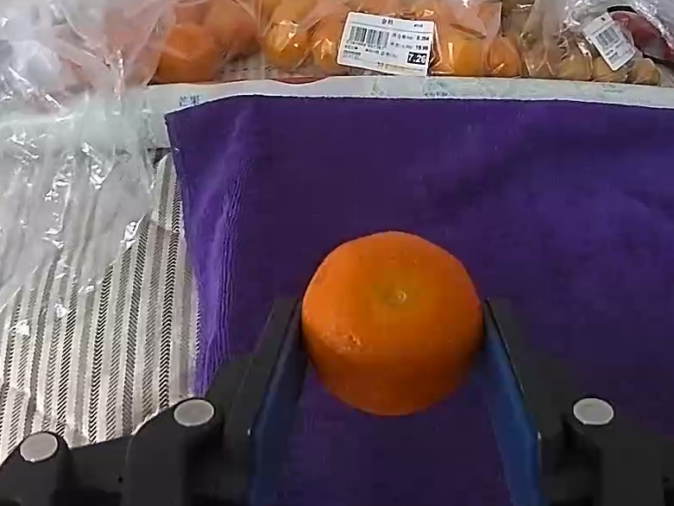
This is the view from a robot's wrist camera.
How far away does the purple towel sit from the point where this was shot (cm)?
Answer:
25.2
Tell me the width of the orange seen at [392, 308] in the real world. (Unit: cm)
Answer:
3.8
dist the purple towel seen at [656, 246] to the orange seen at [392, 308] (cm)?
Answer:
20.2
Distance of the orange seen at [392, 308] from the lens (cm)?
Answer:
10.5
